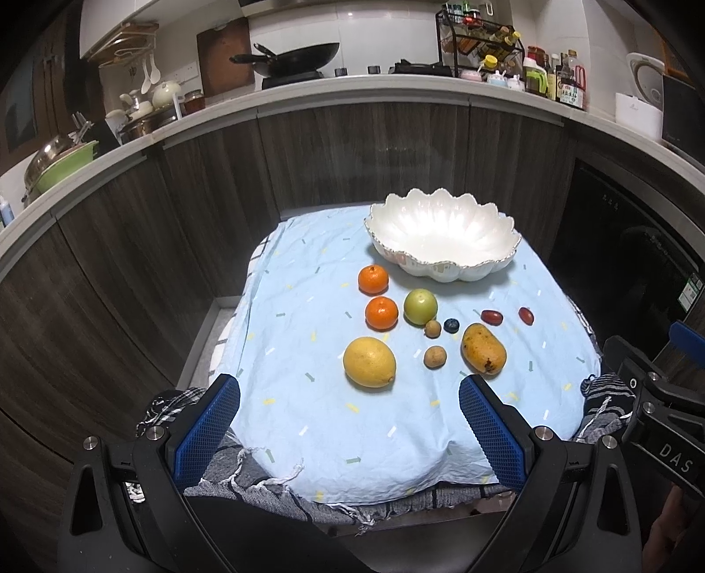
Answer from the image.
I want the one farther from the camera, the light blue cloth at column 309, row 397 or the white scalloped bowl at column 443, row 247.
The white scalloped bowl.

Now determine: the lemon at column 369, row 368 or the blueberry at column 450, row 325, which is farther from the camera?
The blueberry.

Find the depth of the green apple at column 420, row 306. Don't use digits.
Three hundred fifty-one millimetres.

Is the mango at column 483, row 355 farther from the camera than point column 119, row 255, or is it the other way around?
Point column 119, row 255.

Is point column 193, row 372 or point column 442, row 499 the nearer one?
Point column 442, row 499.

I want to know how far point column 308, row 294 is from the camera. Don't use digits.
Four hundred thirty-four millimetres.

